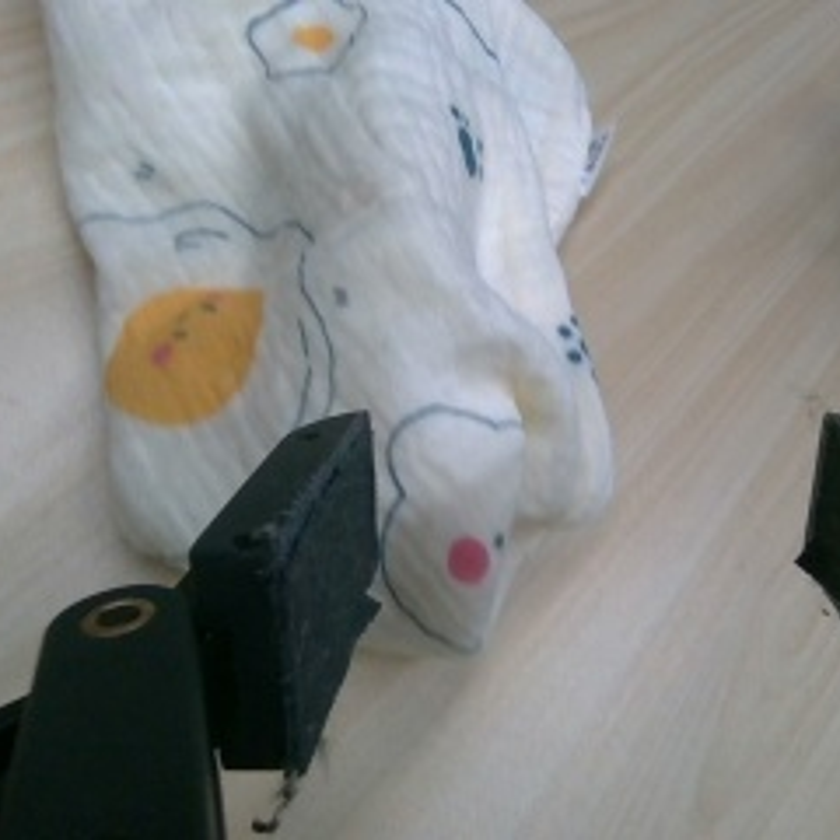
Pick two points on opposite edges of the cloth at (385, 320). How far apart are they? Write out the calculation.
Real span ≈ 10.1 cm
Edge pixels: (100, 334), (572, 312)
Span in pixels = √((572 - 100)² + (334 - 312)²) = 473 px
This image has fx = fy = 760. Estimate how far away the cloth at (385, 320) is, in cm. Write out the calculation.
Depth = focal length · real span / span in pixels = 760 · 10.1 / 473 = 16.2 cm
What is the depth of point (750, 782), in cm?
19.1
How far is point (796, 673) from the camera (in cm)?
21.0
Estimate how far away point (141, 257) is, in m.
0.16
